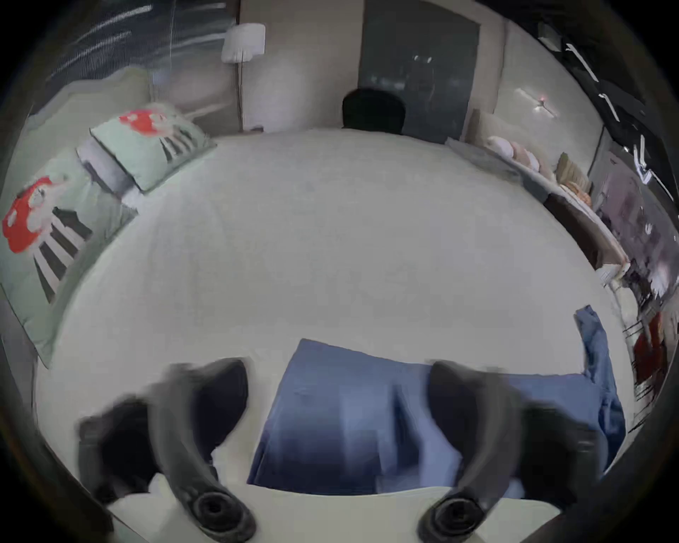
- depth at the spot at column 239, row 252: 23 centimeters
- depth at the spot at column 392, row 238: 26 centimeters
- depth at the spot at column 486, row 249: 27 centimeters
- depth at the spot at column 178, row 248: 23 centimeters
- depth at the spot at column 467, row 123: 183 centimeters
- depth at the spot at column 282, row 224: 27 centimeters
